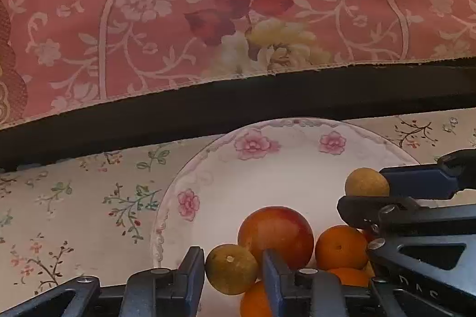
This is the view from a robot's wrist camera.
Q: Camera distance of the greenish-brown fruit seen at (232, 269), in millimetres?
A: Approximately 143 millimetres.
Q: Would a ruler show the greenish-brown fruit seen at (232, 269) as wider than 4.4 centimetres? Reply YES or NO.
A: NO.
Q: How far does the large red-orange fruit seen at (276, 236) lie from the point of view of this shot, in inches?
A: Approximately 7 inches.
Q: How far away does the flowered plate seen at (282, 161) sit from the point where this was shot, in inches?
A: Approximately 10 inches.
